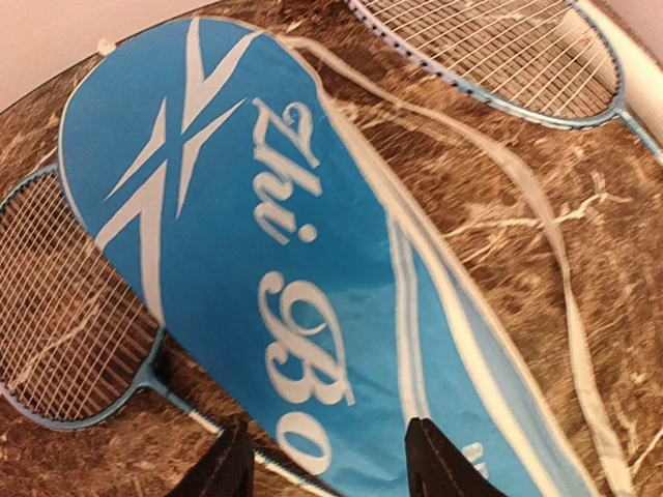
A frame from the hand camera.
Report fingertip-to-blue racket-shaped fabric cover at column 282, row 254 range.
13.6 cm
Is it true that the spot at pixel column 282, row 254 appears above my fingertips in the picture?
yes
